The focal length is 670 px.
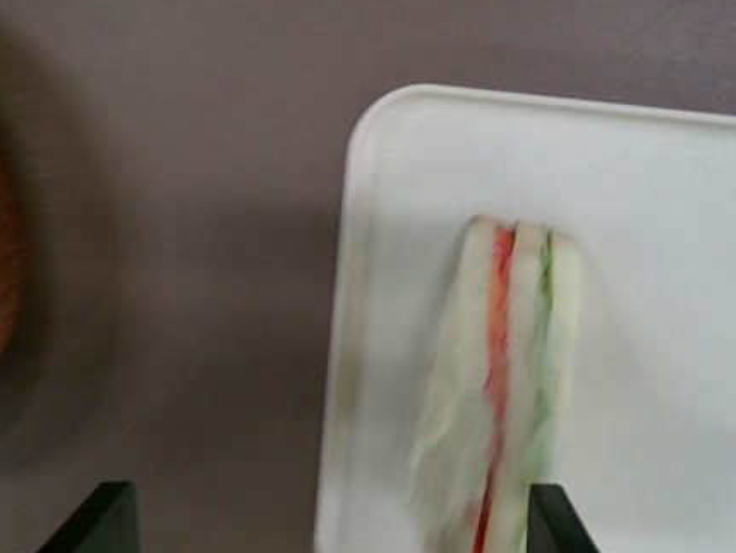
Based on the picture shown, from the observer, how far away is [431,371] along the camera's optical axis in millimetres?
317

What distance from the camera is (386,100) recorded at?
29.6 centimetres

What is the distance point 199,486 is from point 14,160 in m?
0.206

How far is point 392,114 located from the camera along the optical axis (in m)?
0.301

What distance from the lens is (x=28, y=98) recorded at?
0.354 m

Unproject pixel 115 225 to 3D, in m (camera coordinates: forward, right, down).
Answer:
(0.356, -0.134, -0.027)

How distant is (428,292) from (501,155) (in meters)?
0.072

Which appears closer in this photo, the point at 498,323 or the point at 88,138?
the point at 498,323

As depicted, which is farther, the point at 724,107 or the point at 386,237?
the point at 386,237

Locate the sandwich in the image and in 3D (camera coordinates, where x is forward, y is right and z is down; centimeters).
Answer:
[500, 409], at (29.1, 5.8, 5.9)

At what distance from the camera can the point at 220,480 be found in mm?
374

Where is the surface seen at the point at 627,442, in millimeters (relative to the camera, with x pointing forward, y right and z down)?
(304, 120, 77)

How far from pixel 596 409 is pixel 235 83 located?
0.753 ft

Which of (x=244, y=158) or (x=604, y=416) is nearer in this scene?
(x=604, y=416)

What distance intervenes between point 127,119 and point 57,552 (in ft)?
0.875

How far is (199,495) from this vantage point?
1.248 ft

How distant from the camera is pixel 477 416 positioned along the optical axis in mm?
295

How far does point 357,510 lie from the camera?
13.74 inches
